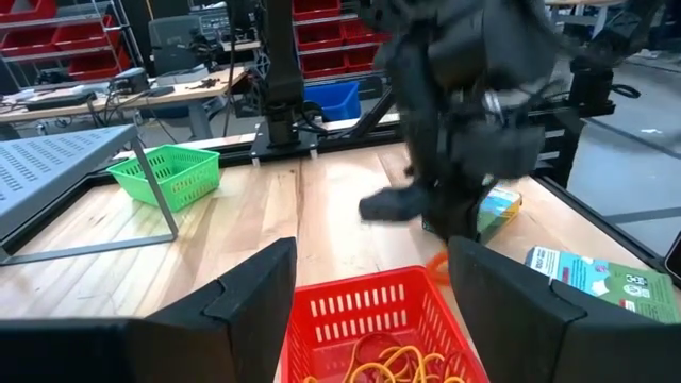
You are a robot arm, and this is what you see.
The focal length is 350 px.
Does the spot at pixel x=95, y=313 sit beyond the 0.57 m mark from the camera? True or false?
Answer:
False
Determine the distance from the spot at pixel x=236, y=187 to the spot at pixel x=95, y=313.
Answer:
About 0.266 m
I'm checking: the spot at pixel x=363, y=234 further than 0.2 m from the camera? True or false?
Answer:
True
